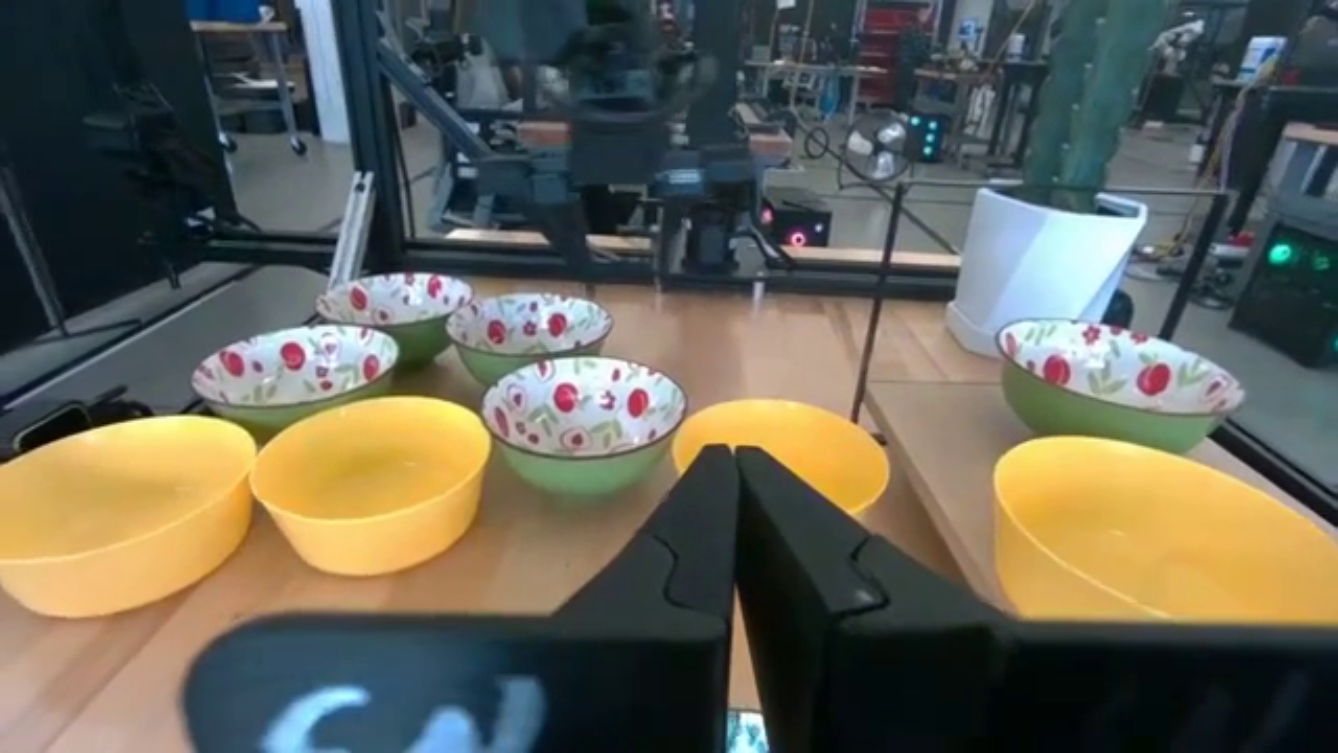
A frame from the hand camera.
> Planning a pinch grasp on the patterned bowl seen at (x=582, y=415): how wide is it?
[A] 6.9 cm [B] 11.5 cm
[B]
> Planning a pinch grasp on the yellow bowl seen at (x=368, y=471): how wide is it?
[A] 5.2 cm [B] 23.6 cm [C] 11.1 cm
[C]
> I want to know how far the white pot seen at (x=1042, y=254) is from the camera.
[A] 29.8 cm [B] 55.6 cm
[B]
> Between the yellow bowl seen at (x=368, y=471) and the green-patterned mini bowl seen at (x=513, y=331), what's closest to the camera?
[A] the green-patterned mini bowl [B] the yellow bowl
[B]
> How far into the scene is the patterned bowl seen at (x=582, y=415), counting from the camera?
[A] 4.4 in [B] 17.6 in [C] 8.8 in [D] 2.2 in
[B]
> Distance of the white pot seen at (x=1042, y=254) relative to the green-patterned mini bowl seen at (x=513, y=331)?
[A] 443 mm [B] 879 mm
[A]
